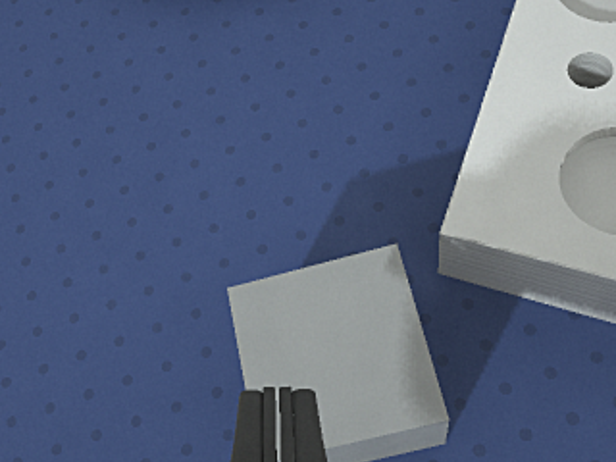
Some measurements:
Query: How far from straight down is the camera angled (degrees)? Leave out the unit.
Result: 25
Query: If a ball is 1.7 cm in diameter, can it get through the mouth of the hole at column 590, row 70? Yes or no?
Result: no
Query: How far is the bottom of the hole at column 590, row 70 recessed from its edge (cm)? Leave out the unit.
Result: 1.4
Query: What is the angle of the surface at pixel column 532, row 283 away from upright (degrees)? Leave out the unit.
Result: 0
